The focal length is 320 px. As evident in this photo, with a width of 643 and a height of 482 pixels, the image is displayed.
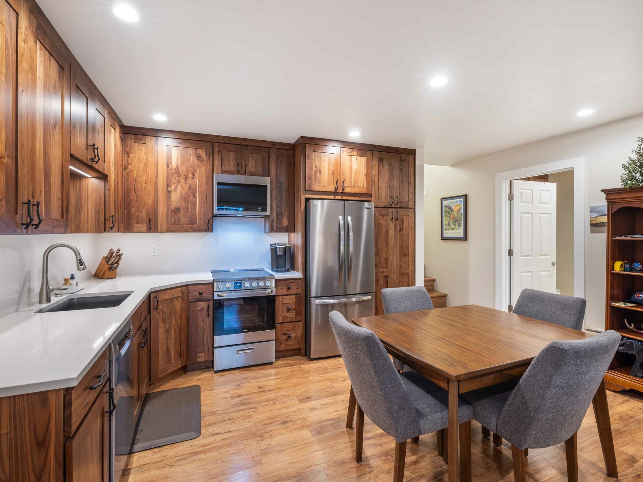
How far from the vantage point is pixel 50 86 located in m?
1.57

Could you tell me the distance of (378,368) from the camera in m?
1.42

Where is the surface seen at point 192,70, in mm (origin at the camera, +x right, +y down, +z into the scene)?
(-836, -1106, 2043)

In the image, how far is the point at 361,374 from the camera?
1.53m

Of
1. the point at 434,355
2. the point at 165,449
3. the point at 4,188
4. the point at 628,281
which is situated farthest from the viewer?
the point at 628,281

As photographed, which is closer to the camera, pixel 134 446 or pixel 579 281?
pixel 134 446

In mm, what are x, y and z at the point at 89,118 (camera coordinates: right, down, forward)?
(-1570, -831, 2133)

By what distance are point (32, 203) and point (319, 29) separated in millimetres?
1581

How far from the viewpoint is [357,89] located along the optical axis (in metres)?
2.32

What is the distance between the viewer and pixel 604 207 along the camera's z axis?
10.0 ft

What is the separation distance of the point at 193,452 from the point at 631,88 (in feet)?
12.9

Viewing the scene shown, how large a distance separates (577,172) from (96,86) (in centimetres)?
437

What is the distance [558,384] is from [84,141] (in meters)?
2.87

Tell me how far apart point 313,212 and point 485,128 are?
192 centimetres

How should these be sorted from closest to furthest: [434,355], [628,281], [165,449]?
[434,355] < [165,449] < [628,281]

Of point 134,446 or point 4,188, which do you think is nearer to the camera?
point 4,188

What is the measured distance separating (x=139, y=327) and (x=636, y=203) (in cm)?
395

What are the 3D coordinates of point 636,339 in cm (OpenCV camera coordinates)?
(260, 82, 265)

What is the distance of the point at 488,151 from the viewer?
4146mm

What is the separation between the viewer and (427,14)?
154 centimetres

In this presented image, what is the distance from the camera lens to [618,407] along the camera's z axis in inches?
97.4

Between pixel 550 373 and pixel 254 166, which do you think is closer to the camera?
pixel 550 373

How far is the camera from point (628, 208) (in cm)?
286
